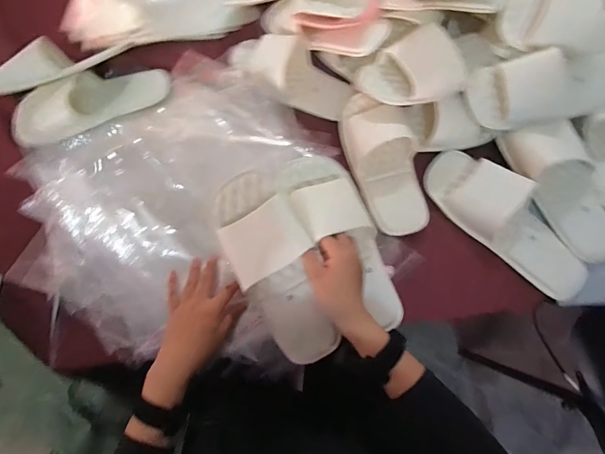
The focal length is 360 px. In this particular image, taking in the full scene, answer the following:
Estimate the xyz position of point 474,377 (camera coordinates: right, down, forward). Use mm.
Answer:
(498, 434, 1040)

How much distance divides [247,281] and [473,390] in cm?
88.9

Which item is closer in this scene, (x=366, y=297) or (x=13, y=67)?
(x=366, y=297)

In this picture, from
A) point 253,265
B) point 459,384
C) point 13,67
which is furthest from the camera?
point 459,384

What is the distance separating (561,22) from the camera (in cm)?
52.8

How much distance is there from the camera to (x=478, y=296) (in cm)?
52.6

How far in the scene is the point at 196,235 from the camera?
1.764 feet

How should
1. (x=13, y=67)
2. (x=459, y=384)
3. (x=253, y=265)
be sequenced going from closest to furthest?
(x=253, y=265), (x=13, y=67), (x=459, y=384)

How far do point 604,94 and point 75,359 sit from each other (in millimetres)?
863

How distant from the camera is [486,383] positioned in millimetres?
1024

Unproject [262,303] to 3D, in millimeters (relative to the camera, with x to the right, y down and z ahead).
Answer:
(-55, 106, 500)

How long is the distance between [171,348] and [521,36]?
66.9 cm

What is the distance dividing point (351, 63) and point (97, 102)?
471 millimetres

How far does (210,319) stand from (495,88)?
0.547 meters

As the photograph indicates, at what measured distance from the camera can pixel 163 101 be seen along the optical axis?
2.042ft

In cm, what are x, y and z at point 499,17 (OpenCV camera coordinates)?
(30.2, -32.0, 55.1)

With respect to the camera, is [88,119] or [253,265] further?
[88,119]

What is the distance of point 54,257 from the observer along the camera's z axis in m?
0.525

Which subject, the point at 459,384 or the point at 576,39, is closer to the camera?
the point at 576,39

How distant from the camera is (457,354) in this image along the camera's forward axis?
41.87 inches

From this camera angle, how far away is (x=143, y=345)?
48.7 centimetres

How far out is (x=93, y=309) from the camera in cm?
50.7

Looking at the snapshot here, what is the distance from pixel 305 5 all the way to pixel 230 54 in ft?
0.521
